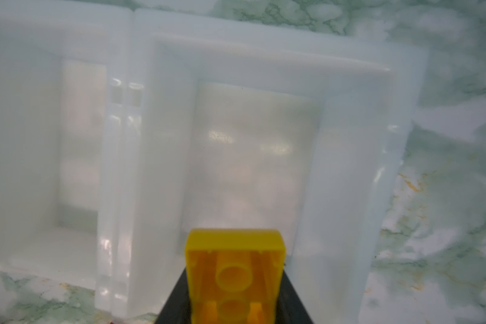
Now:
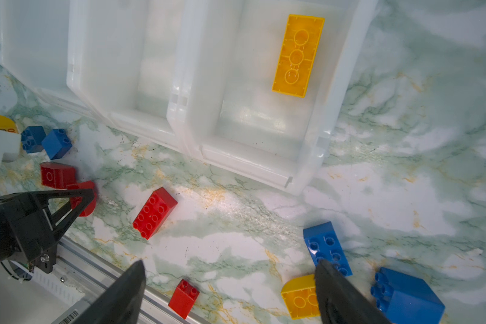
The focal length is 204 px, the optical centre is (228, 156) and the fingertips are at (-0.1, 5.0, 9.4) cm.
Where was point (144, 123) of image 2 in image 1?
[66, 274]
